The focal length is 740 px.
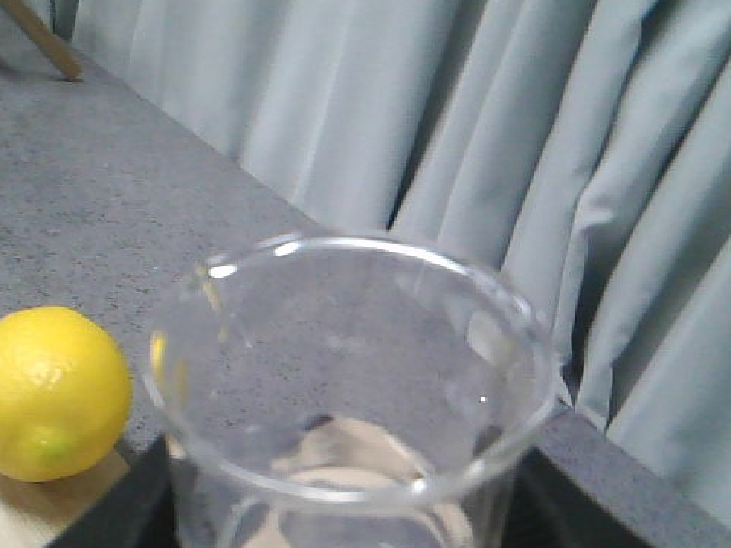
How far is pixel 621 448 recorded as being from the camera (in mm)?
531

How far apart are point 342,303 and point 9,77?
729 mm

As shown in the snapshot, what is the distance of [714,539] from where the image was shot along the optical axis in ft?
1.569

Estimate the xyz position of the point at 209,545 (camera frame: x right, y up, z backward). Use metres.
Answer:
(-0.019, -0.033, -0.092)

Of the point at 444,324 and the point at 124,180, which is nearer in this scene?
the point at 444,324

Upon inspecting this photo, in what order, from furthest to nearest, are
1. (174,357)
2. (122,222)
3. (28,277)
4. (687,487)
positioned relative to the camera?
1. (122,222)
2. (687,487)
3. (28,277)
4. (174,357)

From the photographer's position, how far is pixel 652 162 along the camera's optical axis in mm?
473

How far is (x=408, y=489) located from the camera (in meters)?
0.077

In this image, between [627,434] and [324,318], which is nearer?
[324,318]

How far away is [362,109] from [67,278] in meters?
0.280

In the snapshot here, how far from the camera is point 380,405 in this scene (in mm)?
131

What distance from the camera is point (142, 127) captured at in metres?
0.732

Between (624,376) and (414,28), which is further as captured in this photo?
(414,28)

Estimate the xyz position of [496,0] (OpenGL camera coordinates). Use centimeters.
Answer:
(9.1, 19.0, -52.8)

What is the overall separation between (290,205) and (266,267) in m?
0.593

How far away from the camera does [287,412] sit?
0.411 feet

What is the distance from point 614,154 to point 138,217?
0.349m

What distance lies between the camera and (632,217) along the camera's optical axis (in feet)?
1.607

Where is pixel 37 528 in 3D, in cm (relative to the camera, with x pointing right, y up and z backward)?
(-12.9, -10.0, -29.1)

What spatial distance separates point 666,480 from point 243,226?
1.221 feet

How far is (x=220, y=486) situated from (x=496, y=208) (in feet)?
1.654

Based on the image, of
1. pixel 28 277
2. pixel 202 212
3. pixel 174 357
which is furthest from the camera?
pixel 202 212

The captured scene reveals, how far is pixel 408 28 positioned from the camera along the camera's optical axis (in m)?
0.586
